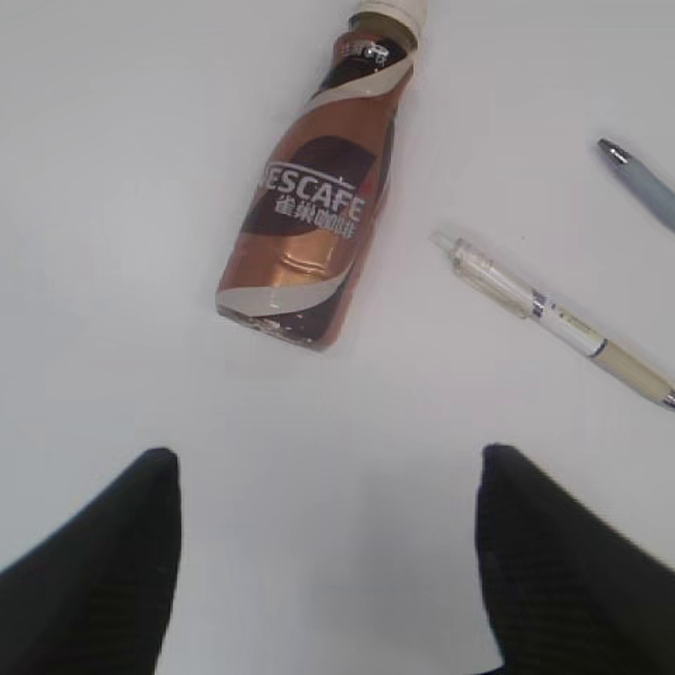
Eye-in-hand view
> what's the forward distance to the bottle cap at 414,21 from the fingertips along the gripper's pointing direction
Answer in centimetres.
23.9
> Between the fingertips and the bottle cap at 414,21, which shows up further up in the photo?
the bottle cap at 414,21
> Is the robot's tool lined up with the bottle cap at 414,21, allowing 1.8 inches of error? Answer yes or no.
no
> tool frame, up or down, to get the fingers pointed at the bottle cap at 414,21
up
